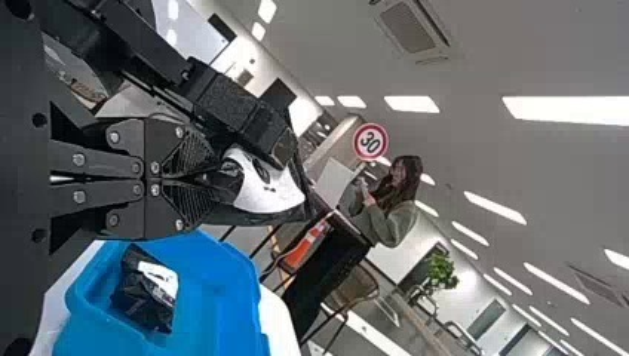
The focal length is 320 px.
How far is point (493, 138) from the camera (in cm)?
361.6
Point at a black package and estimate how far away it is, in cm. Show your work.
Position in the image: (144, 294)
Opposite edges: (121, 281), (175, 297)
Size in pixels = √((175 - 121)² + (297 - 281)²) = 56 px
Real size ≈ 7.2 cm
Distance from the camera = focal length · real size / size in pixels = 320 · 7.2 / 56 = 41.1 cm
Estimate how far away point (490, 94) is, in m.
3.032
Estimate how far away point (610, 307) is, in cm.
503.0
